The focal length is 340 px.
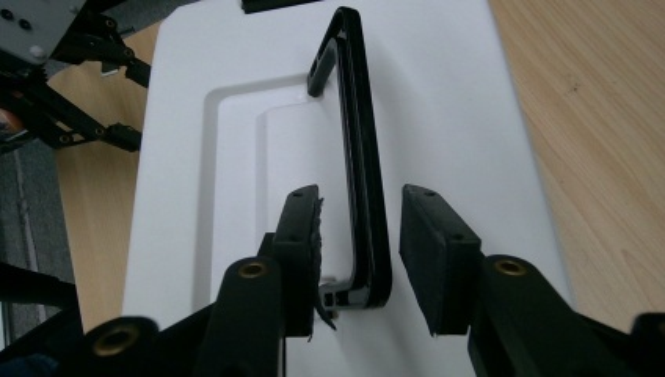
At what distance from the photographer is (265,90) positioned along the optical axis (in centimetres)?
18.8

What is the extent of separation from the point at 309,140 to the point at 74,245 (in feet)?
0.942

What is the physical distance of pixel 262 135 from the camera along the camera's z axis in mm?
180

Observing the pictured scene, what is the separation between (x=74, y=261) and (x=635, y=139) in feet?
1.619

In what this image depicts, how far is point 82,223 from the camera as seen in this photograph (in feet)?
1.073

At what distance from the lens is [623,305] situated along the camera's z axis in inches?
9.21

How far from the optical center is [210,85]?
0.190 meters

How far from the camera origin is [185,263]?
16.2 cm

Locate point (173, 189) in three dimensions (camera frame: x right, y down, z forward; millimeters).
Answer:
(-81, 0, 174)

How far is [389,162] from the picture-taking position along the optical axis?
159mm

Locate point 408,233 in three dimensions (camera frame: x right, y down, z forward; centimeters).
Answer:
(2.1, 1.2, 9.4)

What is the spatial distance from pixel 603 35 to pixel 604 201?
15.1cm

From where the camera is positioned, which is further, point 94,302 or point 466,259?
point 94,302

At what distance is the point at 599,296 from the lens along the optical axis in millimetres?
238

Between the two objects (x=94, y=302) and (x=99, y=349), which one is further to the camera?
(x=94, y=302)

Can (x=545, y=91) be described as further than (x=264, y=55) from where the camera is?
Yes

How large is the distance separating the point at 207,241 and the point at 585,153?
0.939 ft

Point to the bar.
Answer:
[361,195]
